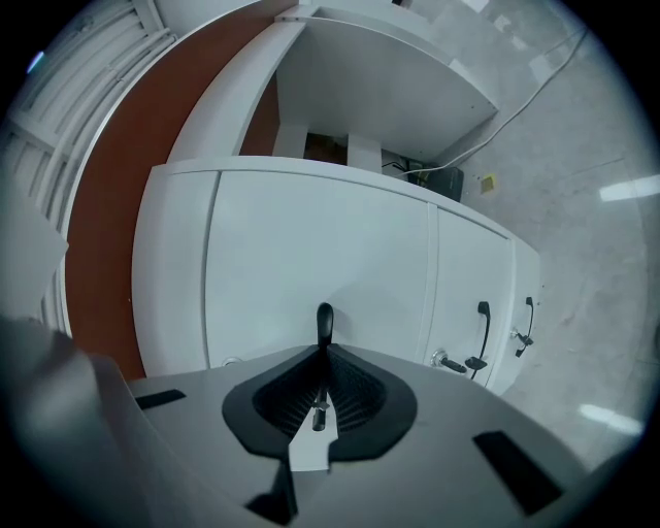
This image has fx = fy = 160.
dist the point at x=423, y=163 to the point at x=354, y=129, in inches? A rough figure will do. It comes to 15 in.
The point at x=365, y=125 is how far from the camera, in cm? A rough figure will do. Roughly 47 cm.
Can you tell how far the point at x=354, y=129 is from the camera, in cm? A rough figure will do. About 50 cm.
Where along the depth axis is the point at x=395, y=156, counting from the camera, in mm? I'd say 613 mm.
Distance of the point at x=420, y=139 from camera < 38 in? yes
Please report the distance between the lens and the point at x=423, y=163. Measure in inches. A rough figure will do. Roughly 24 in.
